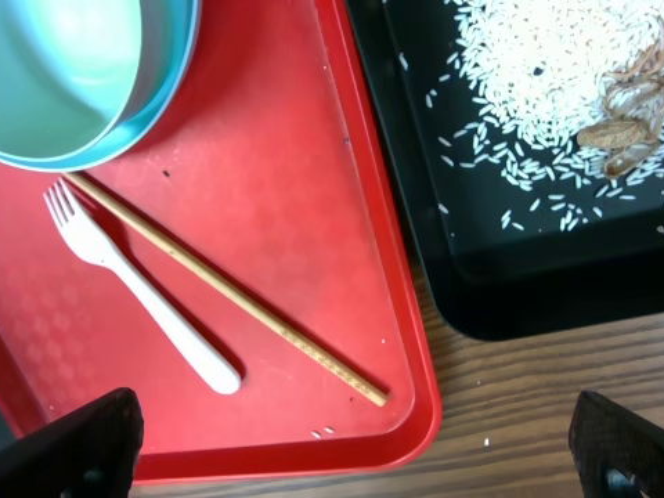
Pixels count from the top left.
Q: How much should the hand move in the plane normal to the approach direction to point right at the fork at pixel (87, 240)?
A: Left 15.0 centimetres and down 2.8 centimetres
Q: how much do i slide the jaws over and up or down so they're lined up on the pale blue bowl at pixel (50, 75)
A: Left 15.4 centimetres and up 5.7 centimetres
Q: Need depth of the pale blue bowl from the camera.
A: 22.3 centimetres
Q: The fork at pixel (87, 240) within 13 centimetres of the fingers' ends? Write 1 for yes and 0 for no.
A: 0
